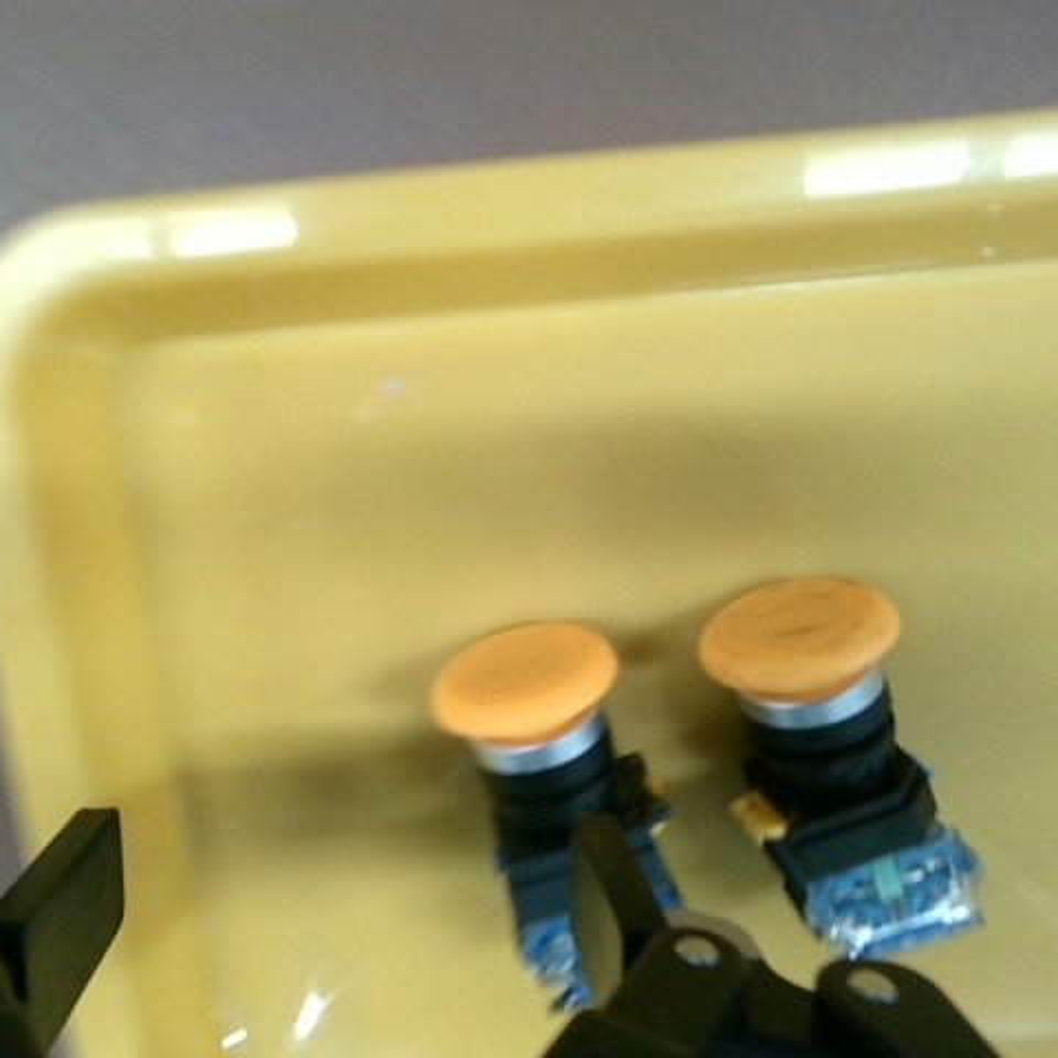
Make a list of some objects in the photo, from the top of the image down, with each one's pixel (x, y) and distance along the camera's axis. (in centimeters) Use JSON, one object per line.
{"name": "orange push button switch", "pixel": [803, 640], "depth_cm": 17.5}
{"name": "orange push button switch", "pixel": [532, 684], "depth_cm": 17.9}

